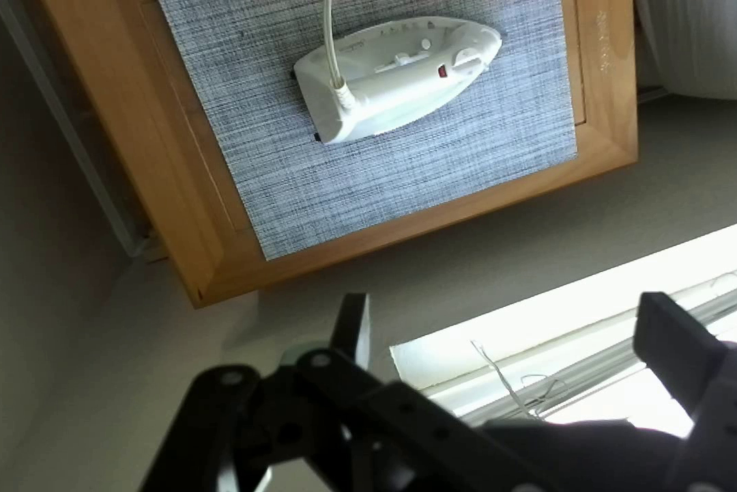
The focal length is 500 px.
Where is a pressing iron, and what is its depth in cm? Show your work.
Location: (383, 76)
Endpoints: (295, 66), (461, 91)
Apparent span = √((461 - 295)² + (91 - 66)²) = 168 px
Physical span ≈ 17.7 cm
Distance from the camera = focal length · physical span / apparent span = 500 · 17.7 / 168 = 52.7 cm
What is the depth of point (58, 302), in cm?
70.7
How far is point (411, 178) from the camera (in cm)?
64.9
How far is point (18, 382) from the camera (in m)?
0.595
